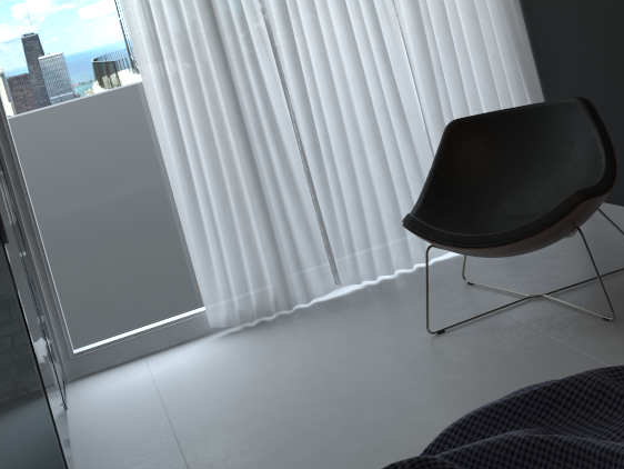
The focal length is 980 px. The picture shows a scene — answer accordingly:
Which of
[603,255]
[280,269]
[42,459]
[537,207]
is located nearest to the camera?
[42,459]

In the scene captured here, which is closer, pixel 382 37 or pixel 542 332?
pixel 542 332

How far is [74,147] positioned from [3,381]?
144 cm

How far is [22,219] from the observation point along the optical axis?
4229 millimetres

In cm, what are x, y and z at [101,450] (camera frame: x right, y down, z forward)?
(-74, 74, 355)

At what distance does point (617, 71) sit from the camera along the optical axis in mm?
4080

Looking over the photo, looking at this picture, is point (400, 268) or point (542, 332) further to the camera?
point (400, 268)

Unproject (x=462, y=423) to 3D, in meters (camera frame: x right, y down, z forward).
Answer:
(0.24, 0.29, 1.62)

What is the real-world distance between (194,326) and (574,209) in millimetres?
1876

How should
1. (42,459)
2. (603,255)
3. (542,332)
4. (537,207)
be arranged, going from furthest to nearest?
(603,255) > (537,207) > (542,332) > (42,459)

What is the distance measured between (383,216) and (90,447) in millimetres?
1735

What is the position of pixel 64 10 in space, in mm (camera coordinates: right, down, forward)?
(-1088, -976, 4193)

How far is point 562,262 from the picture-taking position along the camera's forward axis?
4219 millimetres

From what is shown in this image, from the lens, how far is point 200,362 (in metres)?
4.18

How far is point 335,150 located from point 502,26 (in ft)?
3.28

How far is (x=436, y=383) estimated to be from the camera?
11.0 ft

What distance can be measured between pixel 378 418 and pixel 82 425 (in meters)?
1.25

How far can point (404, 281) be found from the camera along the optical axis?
4535 mm

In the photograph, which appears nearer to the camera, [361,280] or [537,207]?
[537,207]

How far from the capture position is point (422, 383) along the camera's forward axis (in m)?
3.39

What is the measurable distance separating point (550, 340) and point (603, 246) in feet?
3.23

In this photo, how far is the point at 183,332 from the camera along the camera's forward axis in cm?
450

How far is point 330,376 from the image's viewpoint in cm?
367
